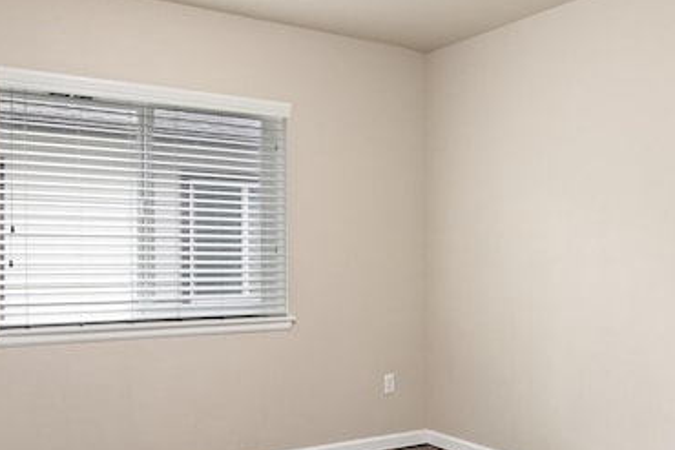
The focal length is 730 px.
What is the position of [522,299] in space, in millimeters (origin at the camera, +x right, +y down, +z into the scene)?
(1040, 427, 4151)

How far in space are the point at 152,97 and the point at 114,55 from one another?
0.89 ft

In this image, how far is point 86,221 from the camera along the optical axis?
3576mm

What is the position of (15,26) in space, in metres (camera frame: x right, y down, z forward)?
(-1.52, -0.94, 3.44)

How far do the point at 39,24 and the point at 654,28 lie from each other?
2894 millimetres

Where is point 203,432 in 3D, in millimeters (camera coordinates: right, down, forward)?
(-726, 1125, 3840)

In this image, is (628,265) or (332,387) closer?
(628,265)

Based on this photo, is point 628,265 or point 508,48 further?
point 508,48

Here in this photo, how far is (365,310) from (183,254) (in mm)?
1248

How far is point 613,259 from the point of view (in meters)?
3.68

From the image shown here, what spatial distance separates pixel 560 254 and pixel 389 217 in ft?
3.68

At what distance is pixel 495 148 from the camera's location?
4.37 metres

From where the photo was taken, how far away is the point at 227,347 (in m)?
3.96

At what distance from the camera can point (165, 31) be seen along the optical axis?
3850 millimetres

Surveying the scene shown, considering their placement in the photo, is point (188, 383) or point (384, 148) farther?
point (384, 148)

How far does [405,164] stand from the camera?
4738 millimetres

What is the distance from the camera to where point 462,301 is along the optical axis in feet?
14.8

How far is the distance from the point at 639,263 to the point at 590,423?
86cm

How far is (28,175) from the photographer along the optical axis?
344 cm

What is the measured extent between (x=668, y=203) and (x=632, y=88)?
0.59 m

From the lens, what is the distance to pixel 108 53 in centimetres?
367
